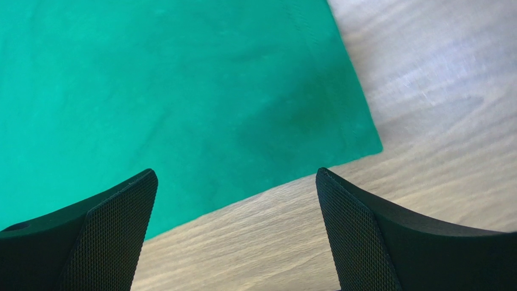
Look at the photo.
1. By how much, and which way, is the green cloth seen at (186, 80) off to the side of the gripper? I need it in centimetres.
3.8 centimetres left.
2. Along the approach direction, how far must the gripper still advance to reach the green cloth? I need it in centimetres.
8.6 centimetres.
